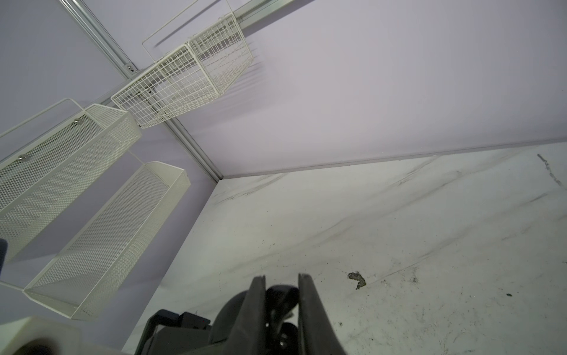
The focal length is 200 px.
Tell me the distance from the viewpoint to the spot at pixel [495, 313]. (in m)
About 0.262 m.

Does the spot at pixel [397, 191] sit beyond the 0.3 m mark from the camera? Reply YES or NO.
YES.

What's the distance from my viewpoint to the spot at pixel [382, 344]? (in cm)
About 28.9 cm.

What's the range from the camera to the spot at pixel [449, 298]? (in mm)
About 290 mm.

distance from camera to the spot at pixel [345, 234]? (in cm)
About 42.2 cm.

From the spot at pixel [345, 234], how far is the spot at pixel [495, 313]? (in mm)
About 223 mm.

